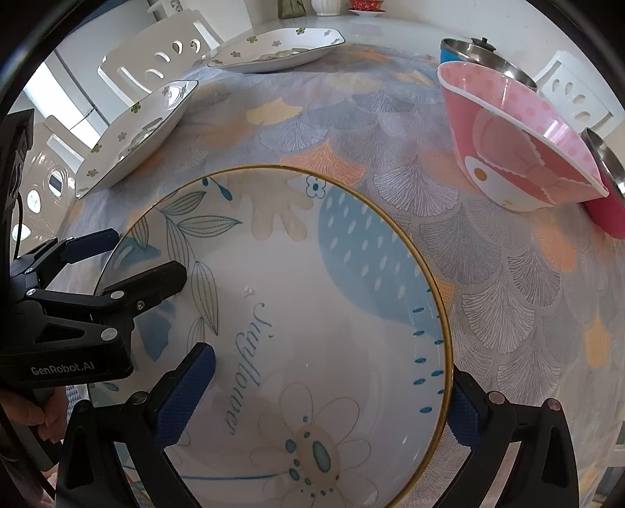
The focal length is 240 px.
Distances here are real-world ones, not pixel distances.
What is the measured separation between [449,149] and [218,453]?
9.89 inches

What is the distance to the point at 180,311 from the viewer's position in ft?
0.369

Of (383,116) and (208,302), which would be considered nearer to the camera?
(208,302)

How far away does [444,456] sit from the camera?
8.6 cm

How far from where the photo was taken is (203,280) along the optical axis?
113 millimetres

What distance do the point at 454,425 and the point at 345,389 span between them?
48 millimetres

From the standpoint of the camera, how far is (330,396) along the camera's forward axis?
9.4cm

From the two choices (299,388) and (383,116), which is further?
(383,116)

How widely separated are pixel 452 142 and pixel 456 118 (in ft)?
0.207

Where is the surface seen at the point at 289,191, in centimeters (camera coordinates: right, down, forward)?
(-1.1, -3.8, 10.3)

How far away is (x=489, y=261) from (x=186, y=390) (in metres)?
0.167

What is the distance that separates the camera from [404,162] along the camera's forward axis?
0.476ft

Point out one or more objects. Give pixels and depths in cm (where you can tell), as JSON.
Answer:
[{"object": "red steel-lined bowl", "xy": [609, 203]}, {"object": "pink bowl", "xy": [516, 149]}, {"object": "round plate", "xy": [313, 274], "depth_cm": 10.3}]

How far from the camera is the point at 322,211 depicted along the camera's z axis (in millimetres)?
99

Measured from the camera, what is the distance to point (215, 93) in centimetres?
21.9

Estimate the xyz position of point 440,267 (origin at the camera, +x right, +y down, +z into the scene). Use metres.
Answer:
(0.069, -0.005, 0.119)

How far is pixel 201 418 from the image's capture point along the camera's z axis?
0.098 metres

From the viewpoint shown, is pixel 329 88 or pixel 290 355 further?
pixel 329 88
